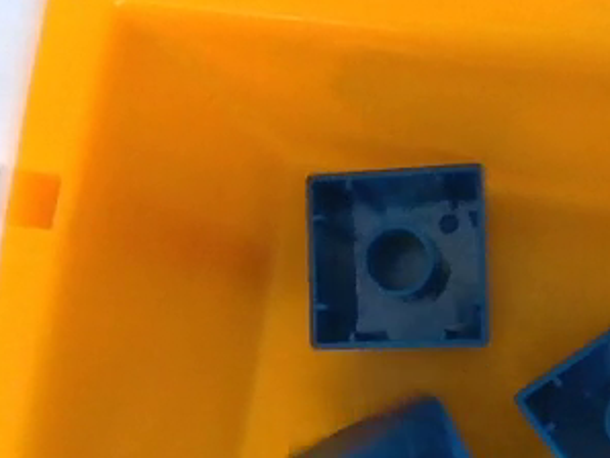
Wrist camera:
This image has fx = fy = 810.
Question: If the square blue brick at [398, 238] had to be moved to sit on the centre marker, should it go left or right?
a) left
b) right
Answer: a

Question: If air were blown at the square blue brick at [398, 238] from the photo's middle outward, which way would the square blue brick at [398, 238] be pushed, left or right?
a) left
b) right
Answer: b

